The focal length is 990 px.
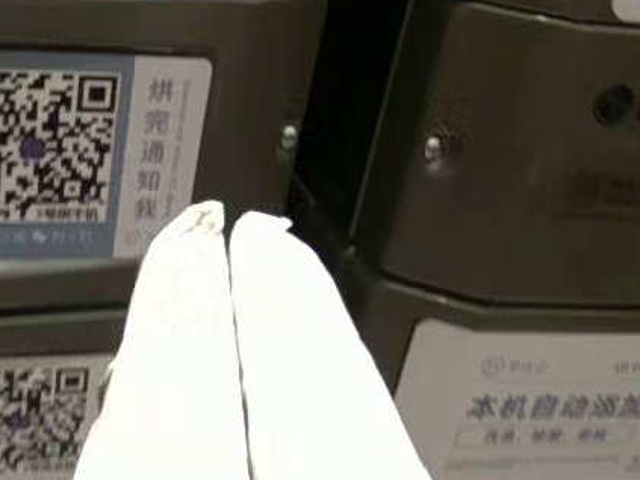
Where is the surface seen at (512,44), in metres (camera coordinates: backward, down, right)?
(-0.422, -0.077, 0.073)

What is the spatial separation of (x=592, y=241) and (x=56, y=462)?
265 mm

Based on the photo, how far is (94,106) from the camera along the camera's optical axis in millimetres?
364

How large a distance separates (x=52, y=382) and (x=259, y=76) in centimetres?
16.0

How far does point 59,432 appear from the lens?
0.44 m

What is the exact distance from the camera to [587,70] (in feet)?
1.40

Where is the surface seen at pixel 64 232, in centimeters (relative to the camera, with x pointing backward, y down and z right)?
(-38.6, -0.3, -10.3)

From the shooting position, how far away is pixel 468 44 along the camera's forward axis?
1.398 feet

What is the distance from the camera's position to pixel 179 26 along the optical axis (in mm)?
362

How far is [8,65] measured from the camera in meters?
0.34

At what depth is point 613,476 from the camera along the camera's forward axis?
22.34 inches

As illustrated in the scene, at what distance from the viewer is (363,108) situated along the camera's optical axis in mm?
475

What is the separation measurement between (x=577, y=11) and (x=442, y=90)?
0.06 metres

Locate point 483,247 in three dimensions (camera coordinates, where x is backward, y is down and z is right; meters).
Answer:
(-0.464, 0.004, 0.069)

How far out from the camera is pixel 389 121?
464 millimetres
